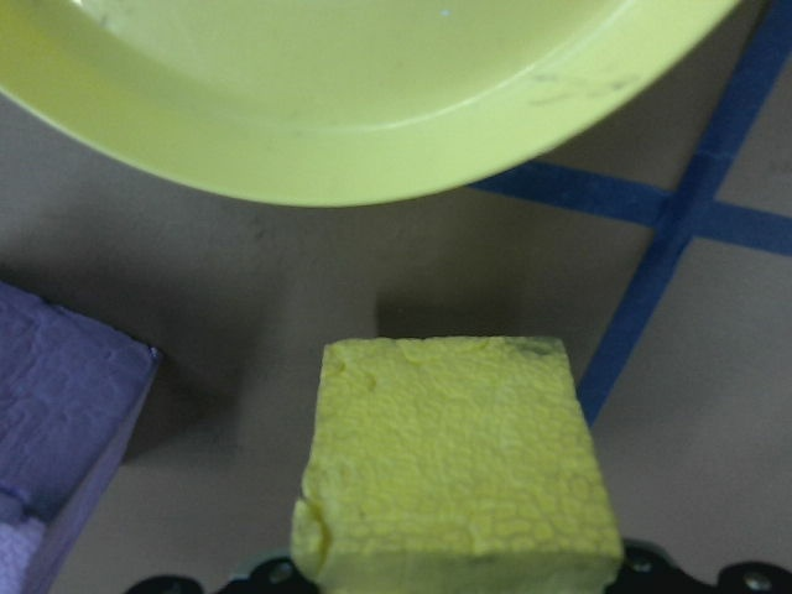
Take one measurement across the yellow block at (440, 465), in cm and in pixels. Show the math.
True span ≈ 5.5 cm
Edge pixels: (308, 465), (597, 465)
Apparent span = 597 − 308 = 289 px
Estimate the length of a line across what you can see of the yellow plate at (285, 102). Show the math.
True span ≈ 11.6 cm
Edge pixels: (20, 102), (624, 102)
Apparent span = 624 − 20 = 604 px
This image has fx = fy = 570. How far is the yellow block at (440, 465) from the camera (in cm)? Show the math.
Distance = focal length × true span / apparent span = 570 × 5.5 / 289 = 10.8 cm
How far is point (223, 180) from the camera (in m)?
0.120
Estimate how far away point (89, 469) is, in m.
0.132
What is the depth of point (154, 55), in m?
0.121
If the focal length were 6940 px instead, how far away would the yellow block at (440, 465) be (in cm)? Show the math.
Distance = focal length × true span / apparent span = 6940 × 5.5 / 289 = 132.1 cm
